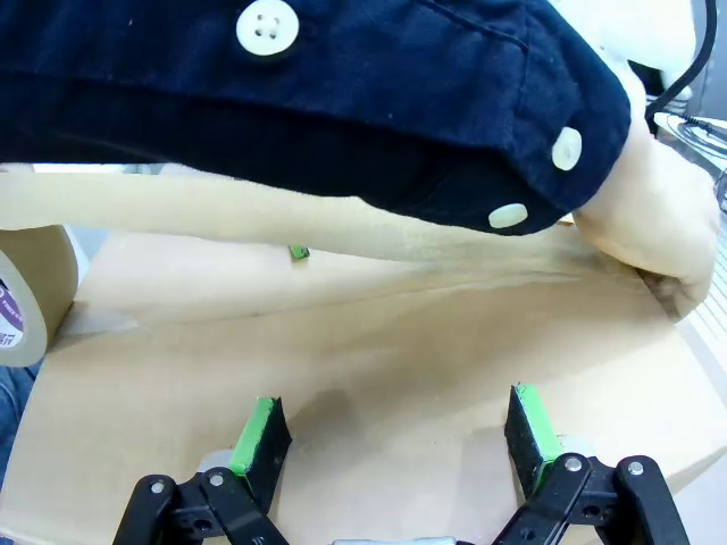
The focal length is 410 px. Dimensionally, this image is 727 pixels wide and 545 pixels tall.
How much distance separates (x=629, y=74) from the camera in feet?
1.69

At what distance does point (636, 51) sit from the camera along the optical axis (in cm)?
44.1
